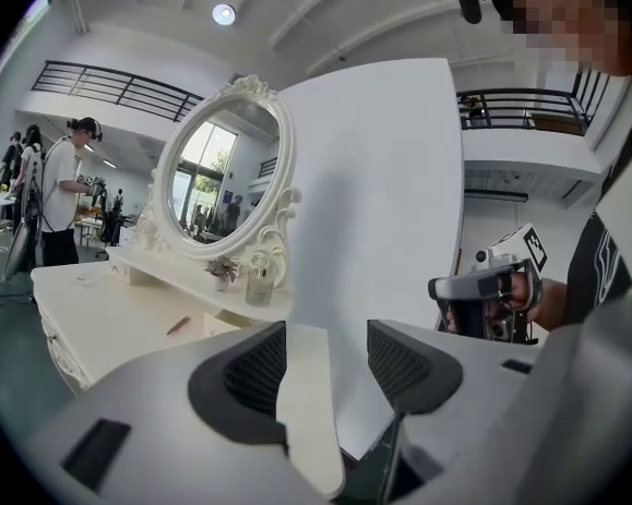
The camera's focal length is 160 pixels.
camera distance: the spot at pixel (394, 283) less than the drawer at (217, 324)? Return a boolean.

False

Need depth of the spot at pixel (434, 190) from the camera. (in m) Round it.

0.43 meters.

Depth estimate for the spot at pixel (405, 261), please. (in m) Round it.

0.49 meters.

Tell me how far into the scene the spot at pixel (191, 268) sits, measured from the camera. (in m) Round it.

0.47 meters.

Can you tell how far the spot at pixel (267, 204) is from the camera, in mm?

458 millimeters.

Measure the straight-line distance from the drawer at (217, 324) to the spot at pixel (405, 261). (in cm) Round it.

54 centimeters.

